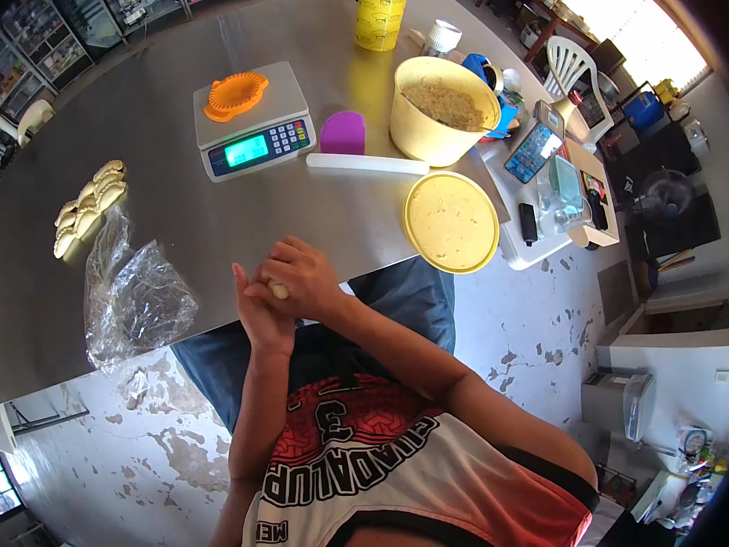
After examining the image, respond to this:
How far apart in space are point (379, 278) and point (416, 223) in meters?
0.15

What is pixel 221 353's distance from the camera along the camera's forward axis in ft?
1.55

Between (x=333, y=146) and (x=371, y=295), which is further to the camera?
(x=371, y=295)

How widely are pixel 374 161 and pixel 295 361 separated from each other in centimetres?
39.7

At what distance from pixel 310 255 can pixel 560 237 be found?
2.129ft

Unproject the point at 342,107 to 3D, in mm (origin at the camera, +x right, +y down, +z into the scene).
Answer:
(-47, -406, 597)

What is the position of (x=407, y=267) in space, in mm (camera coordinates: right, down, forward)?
(86, -12, 555)

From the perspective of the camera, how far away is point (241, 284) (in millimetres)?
310

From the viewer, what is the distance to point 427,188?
503mm

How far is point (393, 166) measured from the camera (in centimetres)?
49.8

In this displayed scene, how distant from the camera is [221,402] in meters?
0.45

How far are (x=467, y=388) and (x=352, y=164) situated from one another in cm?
41.9

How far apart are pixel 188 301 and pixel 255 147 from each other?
306 mm

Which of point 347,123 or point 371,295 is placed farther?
point 371,295

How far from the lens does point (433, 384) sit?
38.3 cm

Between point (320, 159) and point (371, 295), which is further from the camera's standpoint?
point (371, 295)

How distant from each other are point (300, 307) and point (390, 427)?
0.21 m

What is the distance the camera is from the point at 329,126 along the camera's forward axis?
19.21 inches

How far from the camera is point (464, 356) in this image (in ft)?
4.47

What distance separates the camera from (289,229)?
1534mm

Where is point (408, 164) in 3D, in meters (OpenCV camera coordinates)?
(0.086, -0.206, 0.500)
